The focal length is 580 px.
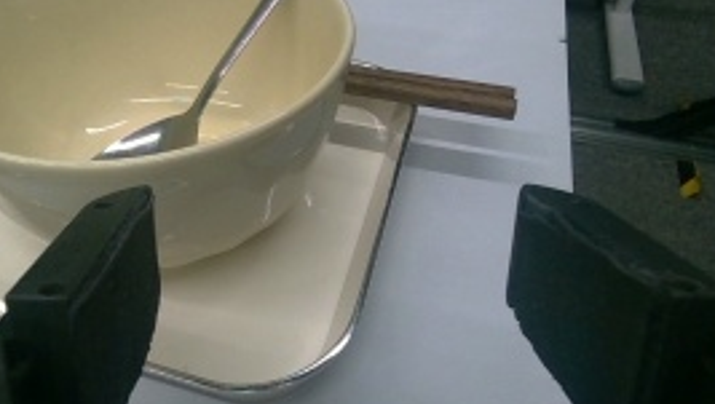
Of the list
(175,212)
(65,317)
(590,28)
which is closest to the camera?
(65,317)

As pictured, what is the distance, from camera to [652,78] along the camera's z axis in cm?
154.3

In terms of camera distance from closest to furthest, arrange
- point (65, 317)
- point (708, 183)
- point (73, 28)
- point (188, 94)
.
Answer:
point (65, 317) → point (73, 28) → point (188, 94) → point (708, 183)

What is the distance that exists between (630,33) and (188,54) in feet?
5.419

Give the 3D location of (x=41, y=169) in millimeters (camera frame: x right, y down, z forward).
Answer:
(-68, -7, 116)

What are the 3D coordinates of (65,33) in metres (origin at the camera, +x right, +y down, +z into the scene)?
(-0.102, -0.059, 0.190)

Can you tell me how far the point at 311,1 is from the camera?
18.3 cm

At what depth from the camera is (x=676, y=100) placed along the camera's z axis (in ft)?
4.854

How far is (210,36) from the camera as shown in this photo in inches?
8.19

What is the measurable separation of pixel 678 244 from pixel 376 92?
3.618ft

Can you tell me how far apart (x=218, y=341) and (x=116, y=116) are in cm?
9.9

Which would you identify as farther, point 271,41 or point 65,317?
point 271,41

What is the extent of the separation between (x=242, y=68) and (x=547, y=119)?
0.130m

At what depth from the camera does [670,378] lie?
2.80 inches

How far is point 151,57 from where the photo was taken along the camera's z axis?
0.688 feet

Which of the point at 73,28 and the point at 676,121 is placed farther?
the point at 676,121

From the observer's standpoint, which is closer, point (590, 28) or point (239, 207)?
point (239, 207)

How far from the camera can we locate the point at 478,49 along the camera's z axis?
0.956 feet

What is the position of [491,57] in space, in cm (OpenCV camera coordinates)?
(6.3, -6.9, 28.7)

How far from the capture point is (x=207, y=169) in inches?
4.88

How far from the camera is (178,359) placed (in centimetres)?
16.0

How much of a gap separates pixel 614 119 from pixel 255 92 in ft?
4.381

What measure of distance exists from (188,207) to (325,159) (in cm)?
9.7
